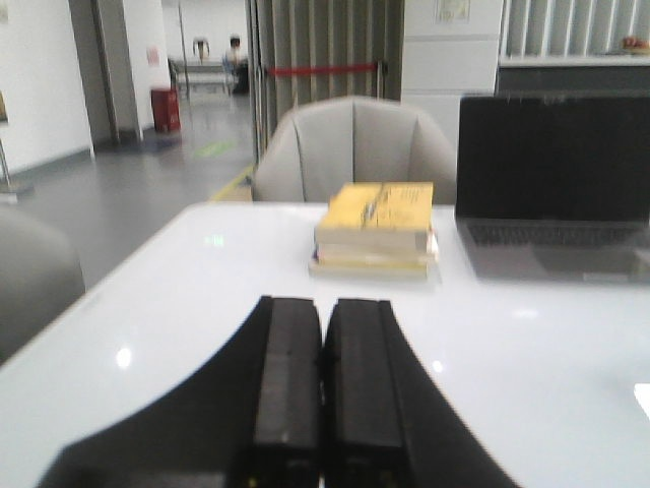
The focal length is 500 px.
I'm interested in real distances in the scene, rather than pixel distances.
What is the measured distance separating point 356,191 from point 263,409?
72.2 centimetres

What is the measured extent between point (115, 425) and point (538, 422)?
40.4cm

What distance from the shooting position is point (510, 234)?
0.751 meters

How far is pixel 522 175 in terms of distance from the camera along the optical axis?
801 millimetres

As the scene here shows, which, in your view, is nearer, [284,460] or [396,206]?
[284,460]

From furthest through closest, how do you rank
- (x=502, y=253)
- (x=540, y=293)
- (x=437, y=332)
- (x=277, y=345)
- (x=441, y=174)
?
(x=441, y=174)
(x=502, y=253)
(x=540, y=293)
(x=437, y=332)
(x=277, y=345)

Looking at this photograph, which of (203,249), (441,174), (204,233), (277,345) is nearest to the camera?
(277,345)

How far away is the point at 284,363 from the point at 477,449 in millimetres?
35

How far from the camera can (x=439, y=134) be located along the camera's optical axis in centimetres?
116.3

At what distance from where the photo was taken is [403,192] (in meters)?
0.771

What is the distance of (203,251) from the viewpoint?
28.92 inches

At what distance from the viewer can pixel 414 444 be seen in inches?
2.81

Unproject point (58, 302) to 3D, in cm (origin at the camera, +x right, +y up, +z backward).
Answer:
(-40.6, -12.3, -76.2)

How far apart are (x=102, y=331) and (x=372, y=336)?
0.509 metres

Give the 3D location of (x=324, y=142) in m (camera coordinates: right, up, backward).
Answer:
(-0.003, 0.187, -1.188)

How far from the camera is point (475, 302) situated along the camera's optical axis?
1.892 feet

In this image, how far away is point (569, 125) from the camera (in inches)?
30.73

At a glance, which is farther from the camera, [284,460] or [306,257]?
[306,257]

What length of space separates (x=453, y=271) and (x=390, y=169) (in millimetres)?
566

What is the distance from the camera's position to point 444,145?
3.749ft

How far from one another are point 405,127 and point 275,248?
573 mm

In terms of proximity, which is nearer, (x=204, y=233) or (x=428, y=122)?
(x=204, y=233)

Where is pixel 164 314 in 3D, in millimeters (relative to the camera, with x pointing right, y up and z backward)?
(-183, -105, -565)
